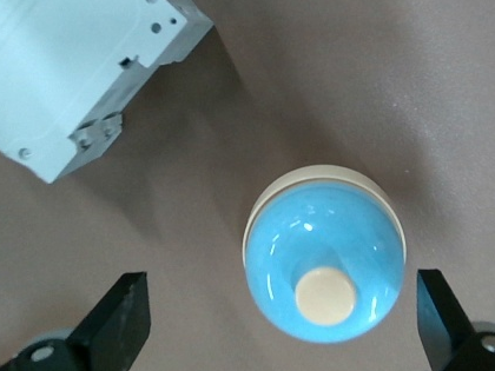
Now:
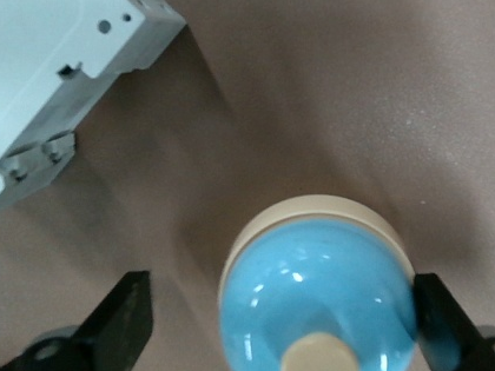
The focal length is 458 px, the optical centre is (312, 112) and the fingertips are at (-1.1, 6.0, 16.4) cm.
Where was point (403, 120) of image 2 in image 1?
[390, 103]
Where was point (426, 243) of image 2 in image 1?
[409, 204]
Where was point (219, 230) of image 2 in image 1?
[241, 194]
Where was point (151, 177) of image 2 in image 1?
[184, 150]
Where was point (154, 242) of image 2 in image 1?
[187, 202]
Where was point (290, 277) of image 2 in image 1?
[301, 227]
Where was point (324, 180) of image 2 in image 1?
[326, 152]
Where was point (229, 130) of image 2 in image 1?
[247, 111]
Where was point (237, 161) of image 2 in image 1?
[255, 137]
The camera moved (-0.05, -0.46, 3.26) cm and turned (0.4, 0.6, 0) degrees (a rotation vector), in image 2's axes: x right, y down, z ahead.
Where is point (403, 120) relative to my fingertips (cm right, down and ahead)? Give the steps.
Match in image 1: (390, 103)
Lens distortion: small
With the camera's turn undone = (390, 103) rotated by (-0.4, -0.6, 0) degrees = (385, 106)
Parallax in x = 385 − 403 = -18 px
Pixels from centre = 385 − 312 = 73 px
Depth = (focal length × move right − pixels from centre × move ahead) / parallax = (458 × (-0.05) − 73 × 3.26) / (-18) = (-22.9 − 237.98) / (-18) = -260.88 / (-18) = 14.5 cm
Right of the camera = (x − centre x) × depth / focal length = (403 − 312) × 14.5 / 458 = 2.9 cm
Down from the camera = (y − centre y) × depth / focal length = (120 − 112) × 14.5 / 458 = 0.3 cm
Offset = (right, down, depth) − fingertips = (2.9, 0.3, 14.5) − (-1.1, 6.0, 16.4) = (4.0, -5.7, -1.9) cm
Is that point where the fingertips would close? no
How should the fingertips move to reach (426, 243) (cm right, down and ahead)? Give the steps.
Match in image 1: (409, 204)
Lens distortion: small
With the camera's turn undone = (409, 204) rotated by (-0.4, -0.6, 0) degrees = (404, 207)
Parallax in y = 207 − 243 = -36 px
Pixels from centre = 207 − 112 = 95 px
Depth = (focal length × move down − pixels from centre × move ahead) / parallax = (458 × (-0.46) − 95 × 3.26) / (-36) = (-210.68 − 309.7) / (-36) = -520.38 / (-36) = 14.5 cm
Right of the camera = (x − centre x) × depth / focal length = (426 − 312) × 14.5 / 458 = 3.6 cm
Down from the camera = (y − centre y) × depth / focal length = (243 − 112) × 14.5 / 458 = 4.1 cm
Offset = (right, down, depth) − fingertips = (3.6, 4.1, 14.5) − (-1.1, 6.0, 16.4) = (4.7, -1.9, -1.9) cm
Is that point where the fingertips would close? no
